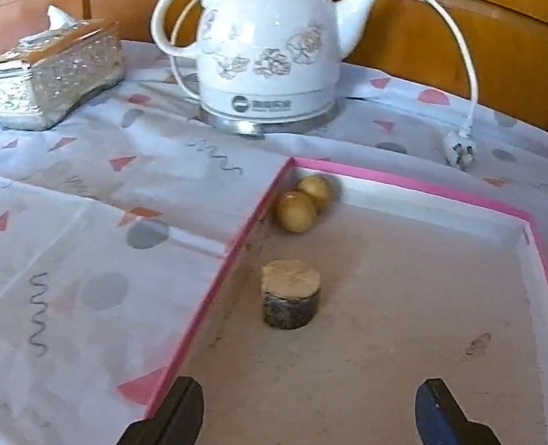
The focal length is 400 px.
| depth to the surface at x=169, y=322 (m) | 0.210 |
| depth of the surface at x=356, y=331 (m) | 0.202 |
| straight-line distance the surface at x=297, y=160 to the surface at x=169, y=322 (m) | 0.147 |
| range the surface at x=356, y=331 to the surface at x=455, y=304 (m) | 0.067 |
